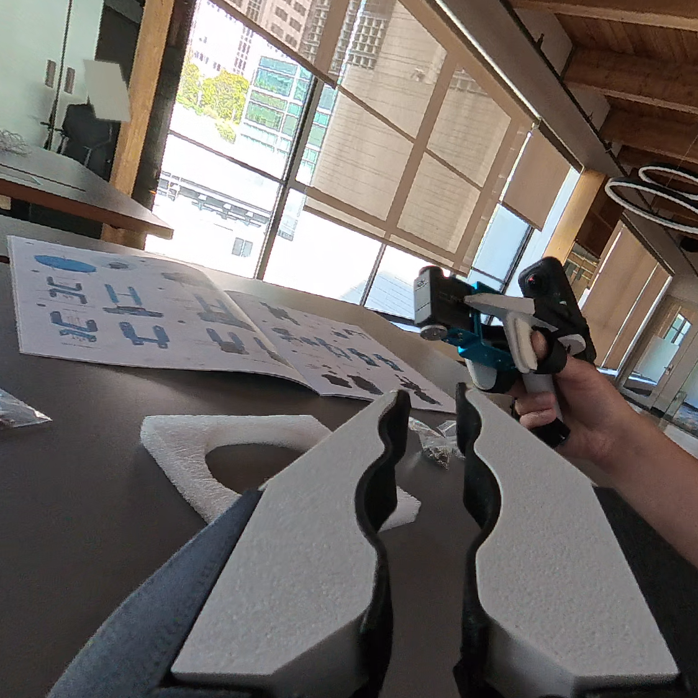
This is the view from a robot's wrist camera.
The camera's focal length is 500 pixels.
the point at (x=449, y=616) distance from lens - 0.22 m
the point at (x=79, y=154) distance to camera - 2.90 m
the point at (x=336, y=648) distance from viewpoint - 0.06 m
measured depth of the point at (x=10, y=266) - 0.50 m
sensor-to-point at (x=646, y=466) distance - 0.38 m
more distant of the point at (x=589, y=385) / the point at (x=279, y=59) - the point at (x=279, y=59)
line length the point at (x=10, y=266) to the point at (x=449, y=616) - 0.47 m
